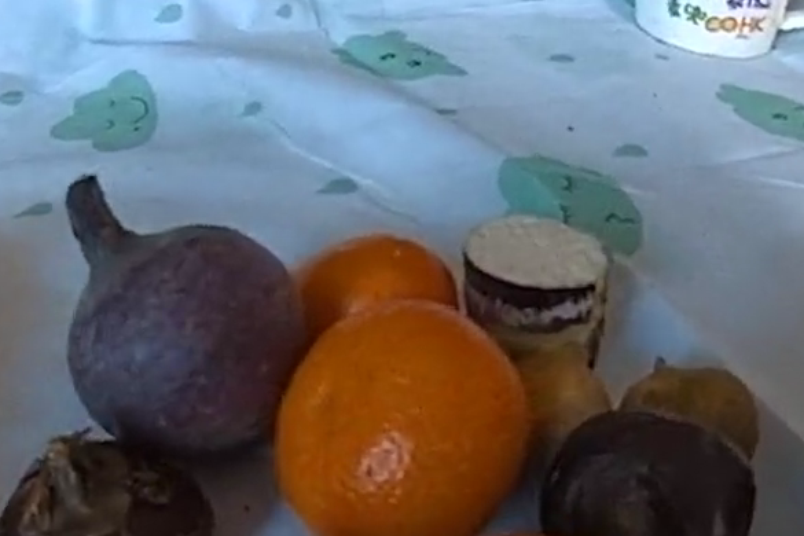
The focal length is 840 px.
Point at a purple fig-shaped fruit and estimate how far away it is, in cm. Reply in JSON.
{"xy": [190, 337], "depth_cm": 14.3}
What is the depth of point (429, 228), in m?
0.243
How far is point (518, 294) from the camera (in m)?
0.177
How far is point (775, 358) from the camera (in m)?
0.203
